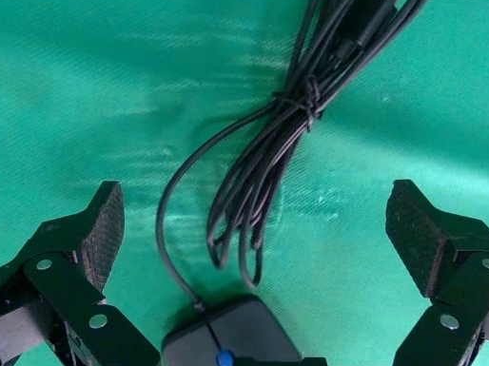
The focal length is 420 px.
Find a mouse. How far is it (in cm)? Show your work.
Location: (232, 345)
Edges: (167, 336), (282, 327)
Size in the image = sqrt((282 - 167)**2 + (336 - 327)**2) = 115 px
Physical size ~ 5.8 cm
Distance from the camera = focal length * physical size / size in the image = 420 * 5.8 / 115 = 21.2 cm
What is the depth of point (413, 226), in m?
0.129
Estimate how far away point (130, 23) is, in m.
0.155
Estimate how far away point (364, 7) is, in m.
0.162
